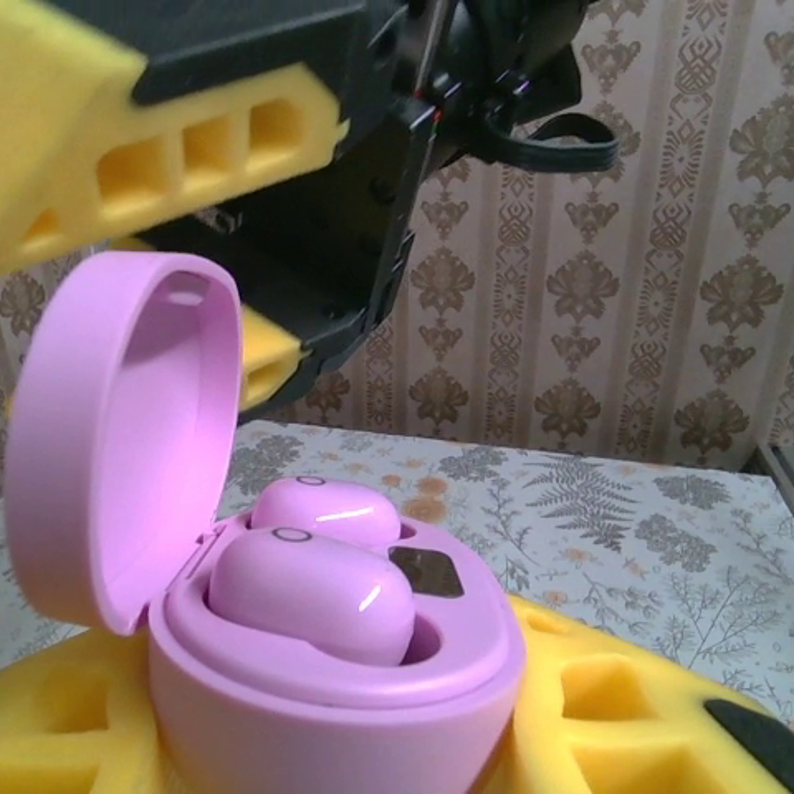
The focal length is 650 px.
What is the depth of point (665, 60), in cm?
55.0
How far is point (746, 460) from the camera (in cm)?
66.0
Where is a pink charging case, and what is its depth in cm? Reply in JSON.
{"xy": [126, 550], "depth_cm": 7.3}
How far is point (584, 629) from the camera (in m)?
0.077
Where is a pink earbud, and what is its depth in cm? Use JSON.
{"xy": [333, 594], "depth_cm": 5.8}
